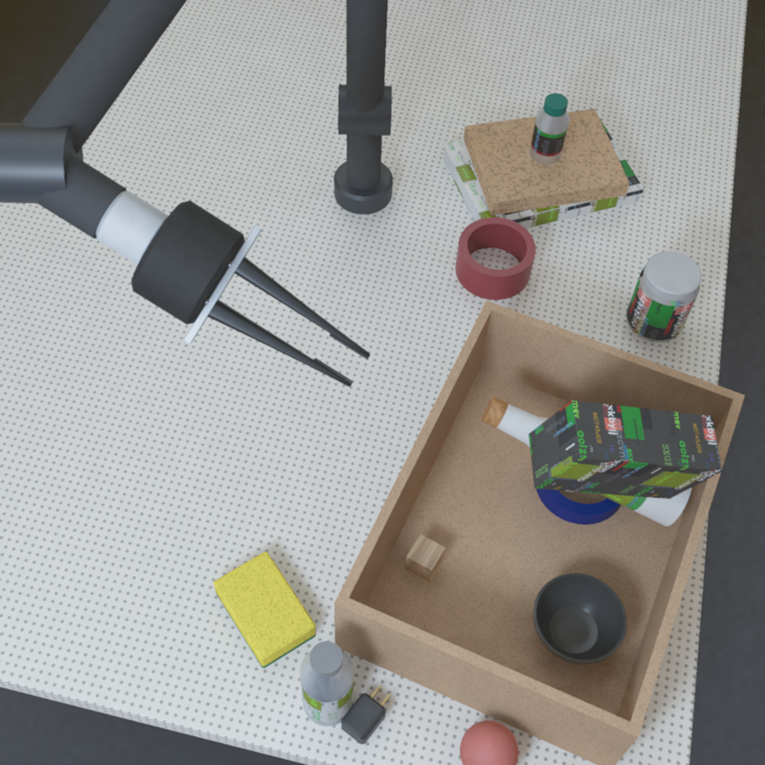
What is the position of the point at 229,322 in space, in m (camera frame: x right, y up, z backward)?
(-0.119, 0.047, -0.837)

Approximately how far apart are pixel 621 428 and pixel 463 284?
0.404 m

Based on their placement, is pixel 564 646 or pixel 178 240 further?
pixel 564 646

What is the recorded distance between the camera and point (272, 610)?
1.107 meters

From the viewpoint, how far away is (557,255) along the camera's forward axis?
55.86 inches

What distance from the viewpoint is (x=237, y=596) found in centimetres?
111.4

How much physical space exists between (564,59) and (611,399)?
0.638 meters

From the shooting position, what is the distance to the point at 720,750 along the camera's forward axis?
5.503 ft

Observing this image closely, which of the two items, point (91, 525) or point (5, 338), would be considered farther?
point (5, 338)

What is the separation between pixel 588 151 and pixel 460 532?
58.0 cm

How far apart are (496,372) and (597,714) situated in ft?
1.521

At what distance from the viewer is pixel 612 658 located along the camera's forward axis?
3.666ft

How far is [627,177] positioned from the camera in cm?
146.5

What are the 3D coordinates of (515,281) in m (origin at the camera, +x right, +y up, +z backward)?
(0.167, 0.127, -1.353)

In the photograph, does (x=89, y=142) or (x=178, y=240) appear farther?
(x=89, y=142)

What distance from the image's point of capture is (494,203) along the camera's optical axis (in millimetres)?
1400

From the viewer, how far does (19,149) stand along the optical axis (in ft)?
2.612
